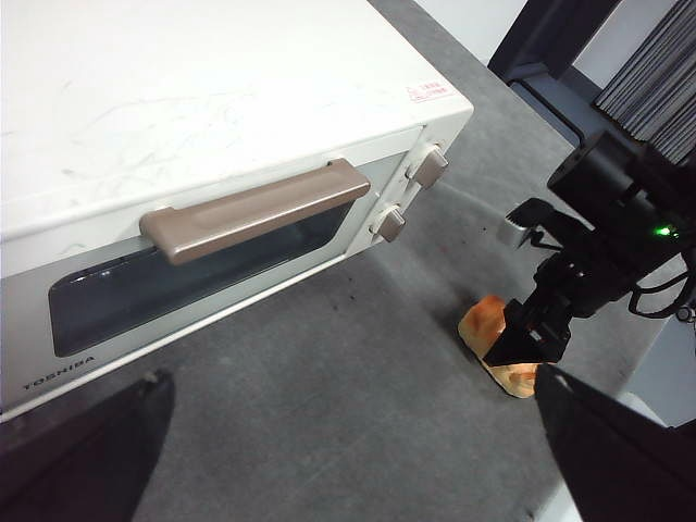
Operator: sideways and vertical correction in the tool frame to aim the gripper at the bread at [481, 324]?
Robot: 0.125 metres to the right, then 0.163 metres down.
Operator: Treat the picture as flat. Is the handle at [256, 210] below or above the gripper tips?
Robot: Above.
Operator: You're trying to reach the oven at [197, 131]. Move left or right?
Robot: Left.
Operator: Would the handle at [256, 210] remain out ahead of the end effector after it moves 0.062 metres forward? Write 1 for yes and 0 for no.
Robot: 1
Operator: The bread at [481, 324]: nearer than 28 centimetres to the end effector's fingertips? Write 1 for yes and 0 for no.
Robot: 0
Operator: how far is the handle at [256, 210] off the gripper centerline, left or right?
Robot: 0.053 metres to the left.
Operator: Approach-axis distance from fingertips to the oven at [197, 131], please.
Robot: About 0.157 metres.
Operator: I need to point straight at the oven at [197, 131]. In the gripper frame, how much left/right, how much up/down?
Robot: 0.083 metres to the left, then 0.045 metres up.
